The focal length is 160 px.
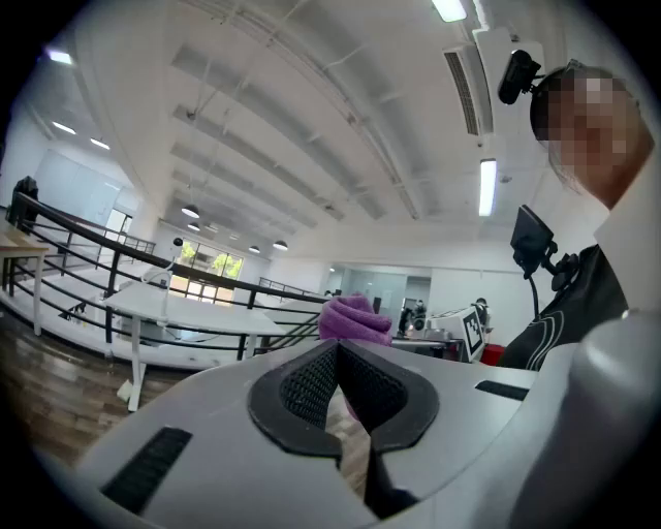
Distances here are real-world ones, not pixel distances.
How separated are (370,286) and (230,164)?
21.584 ft

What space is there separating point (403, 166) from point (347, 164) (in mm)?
1219

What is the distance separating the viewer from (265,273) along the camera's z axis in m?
8.35

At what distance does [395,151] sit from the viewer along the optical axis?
83.57 inches

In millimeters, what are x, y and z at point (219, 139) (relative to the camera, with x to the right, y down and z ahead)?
(-2716, -2853, 2572)

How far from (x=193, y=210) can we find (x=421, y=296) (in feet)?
26.27

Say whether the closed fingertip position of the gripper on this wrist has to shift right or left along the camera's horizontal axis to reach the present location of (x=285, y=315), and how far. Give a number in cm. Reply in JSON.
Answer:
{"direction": "left", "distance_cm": 124.9}

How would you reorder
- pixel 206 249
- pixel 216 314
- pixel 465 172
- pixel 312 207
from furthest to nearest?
pixel 206 249 → pixel 312 207 → pixel 465 172 → pixel 216 314

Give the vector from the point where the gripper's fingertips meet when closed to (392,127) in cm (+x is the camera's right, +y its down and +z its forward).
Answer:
(83.5, -204.3, 169.7)

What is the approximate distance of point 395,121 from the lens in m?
1.69

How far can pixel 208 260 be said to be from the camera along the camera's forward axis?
6.78 meters

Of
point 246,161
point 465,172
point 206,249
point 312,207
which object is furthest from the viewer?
point 206,249

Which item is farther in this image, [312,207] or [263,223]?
[263,223]

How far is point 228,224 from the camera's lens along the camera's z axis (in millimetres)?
6668

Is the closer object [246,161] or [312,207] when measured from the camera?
[246,161]

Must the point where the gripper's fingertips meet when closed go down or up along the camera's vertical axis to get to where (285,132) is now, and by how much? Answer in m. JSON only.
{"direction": "up", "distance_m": 2.433}

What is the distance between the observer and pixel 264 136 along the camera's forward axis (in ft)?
8.72

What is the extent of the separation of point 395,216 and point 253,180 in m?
4.57

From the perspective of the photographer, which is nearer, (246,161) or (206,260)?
(246,161)

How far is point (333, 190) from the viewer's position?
164.06 inches

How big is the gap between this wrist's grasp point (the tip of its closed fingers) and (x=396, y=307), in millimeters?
6010

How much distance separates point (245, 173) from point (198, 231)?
447.1cm

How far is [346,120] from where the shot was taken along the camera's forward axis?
1772 mm

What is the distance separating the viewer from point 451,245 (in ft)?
10.42

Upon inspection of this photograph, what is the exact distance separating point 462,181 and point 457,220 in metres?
1.24

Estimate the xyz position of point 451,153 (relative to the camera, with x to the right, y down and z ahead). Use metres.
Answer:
(1.800, -1.690, 1.796)

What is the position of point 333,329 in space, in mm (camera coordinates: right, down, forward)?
(-3, 73, 161)
